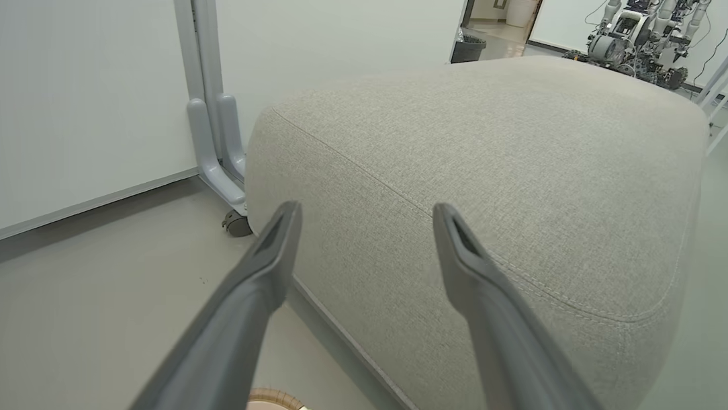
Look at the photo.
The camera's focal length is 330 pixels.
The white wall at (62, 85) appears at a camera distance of 0.492 meters.
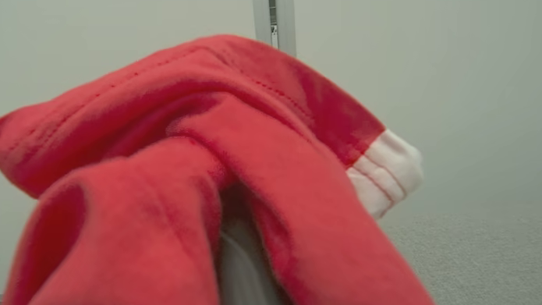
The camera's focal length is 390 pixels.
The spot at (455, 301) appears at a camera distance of 0.425 meters.
